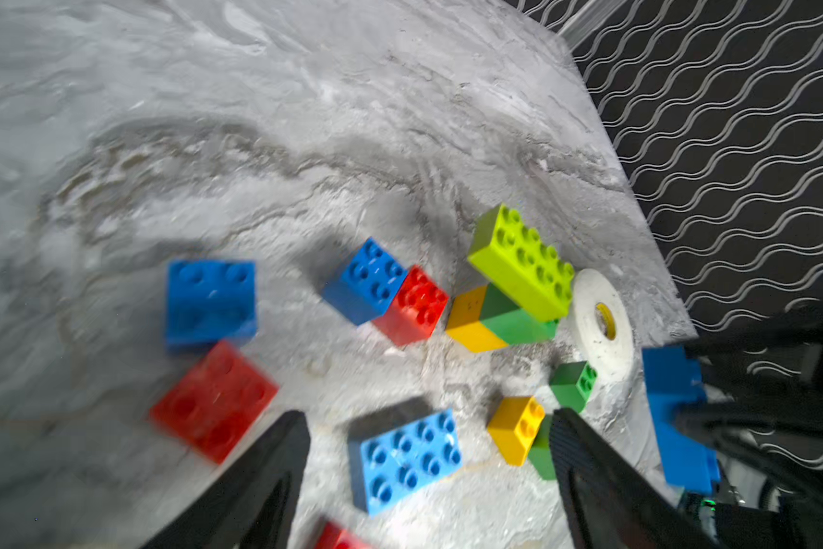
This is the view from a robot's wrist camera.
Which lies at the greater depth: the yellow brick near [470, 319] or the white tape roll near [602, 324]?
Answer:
white tape roll
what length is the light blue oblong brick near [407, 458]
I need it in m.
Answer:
0.061
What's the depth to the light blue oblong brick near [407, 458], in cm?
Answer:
18.0
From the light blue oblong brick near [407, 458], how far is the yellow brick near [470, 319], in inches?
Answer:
3.5
